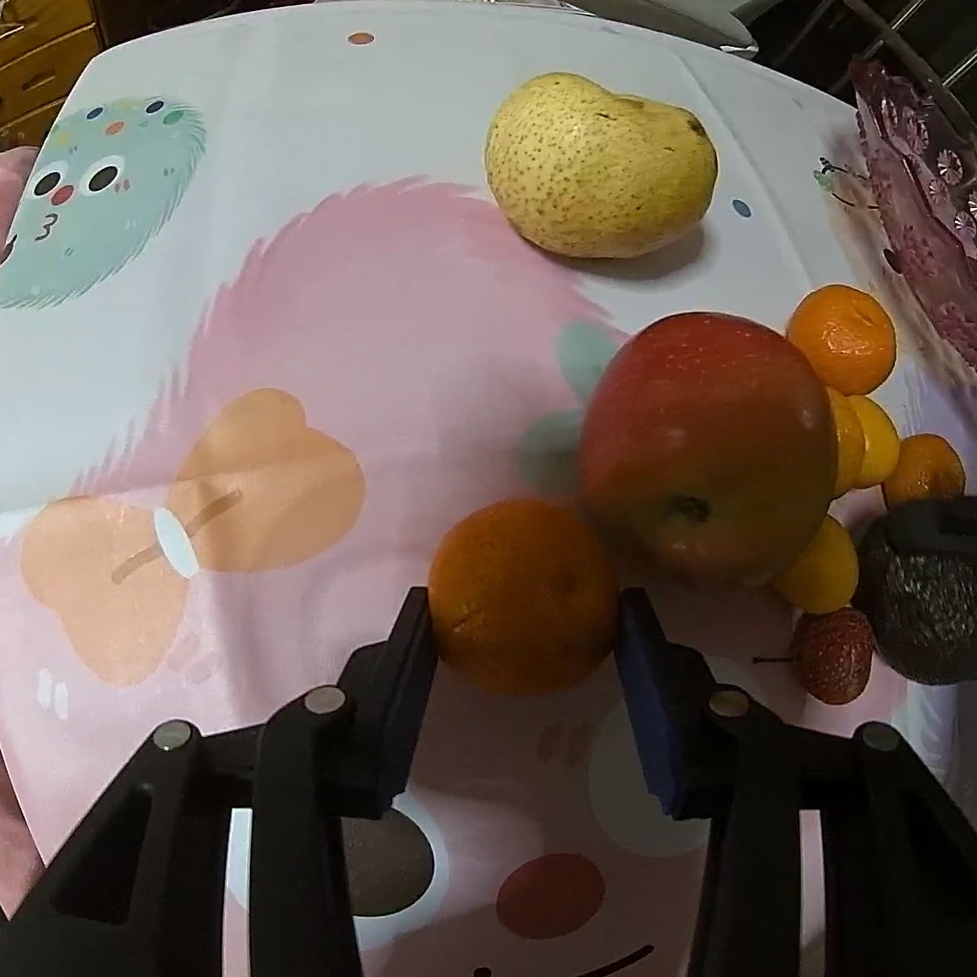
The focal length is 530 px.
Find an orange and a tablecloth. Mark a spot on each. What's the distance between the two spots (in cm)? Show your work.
Orange: at (522, 596), depth ≈ 10.5 cm
Tablecloth: at (318, 252), depth ≈ 15.0 cm
Gap across the image ≈ 11.6 cm
Depth gap = 15.0 - 10.5 = 4.5 cm
Distance = sqrt(gap across the image^2 + depth gap^2) = sqrt(11.6^2 + 4.5^2) = 12.4 cm
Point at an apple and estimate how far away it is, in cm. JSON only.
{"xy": [706, 448], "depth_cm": 10.5}
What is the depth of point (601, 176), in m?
0.125
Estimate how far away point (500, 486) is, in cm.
14.8
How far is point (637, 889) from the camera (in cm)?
12.7
